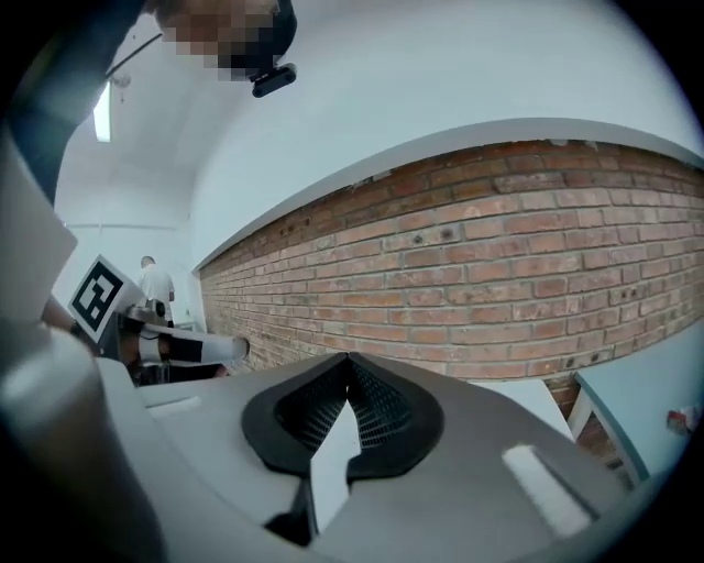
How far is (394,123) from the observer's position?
1.099 feet

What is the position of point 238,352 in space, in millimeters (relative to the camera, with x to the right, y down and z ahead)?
(-106, 72, 129)

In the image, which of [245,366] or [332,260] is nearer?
[332,260]

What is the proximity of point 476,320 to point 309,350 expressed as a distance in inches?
27.14

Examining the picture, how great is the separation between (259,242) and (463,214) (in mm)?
1029

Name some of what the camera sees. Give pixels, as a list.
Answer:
- blue table [648, 395]

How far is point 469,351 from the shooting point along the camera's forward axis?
398 mm

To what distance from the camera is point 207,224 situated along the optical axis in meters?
1.196

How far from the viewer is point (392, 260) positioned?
1.689ft

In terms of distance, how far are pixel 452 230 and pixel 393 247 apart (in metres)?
0.184

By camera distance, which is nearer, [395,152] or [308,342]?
[395,152]

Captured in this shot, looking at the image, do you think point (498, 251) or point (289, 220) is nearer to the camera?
point (498, 251)

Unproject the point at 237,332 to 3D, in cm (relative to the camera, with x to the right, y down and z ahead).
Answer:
(-98.5, 49.5, 122.5)

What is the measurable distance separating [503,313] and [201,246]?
219.3 centimetres

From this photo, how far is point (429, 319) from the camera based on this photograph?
0.460 m

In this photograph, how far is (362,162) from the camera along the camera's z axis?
40.4 cm

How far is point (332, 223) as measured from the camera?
0.629 meters

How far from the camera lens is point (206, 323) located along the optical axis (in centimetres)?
196.4
